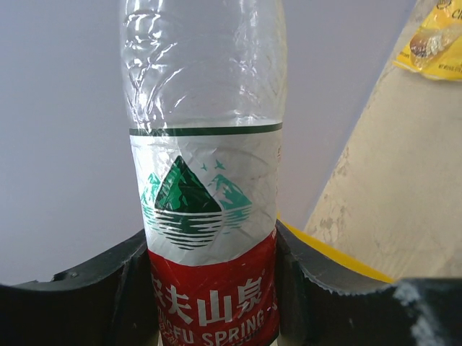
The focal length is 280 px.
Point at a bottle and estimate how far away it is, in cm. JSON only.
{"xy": [204, 61], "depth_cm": 8.1}
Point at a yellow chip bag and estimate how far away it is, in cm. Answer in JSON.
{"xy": [432, 54], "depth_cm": 47.0}
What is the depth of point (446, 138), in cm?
40.9
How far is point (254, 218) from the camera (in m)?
0.091
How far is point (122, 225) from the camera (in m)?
0.639
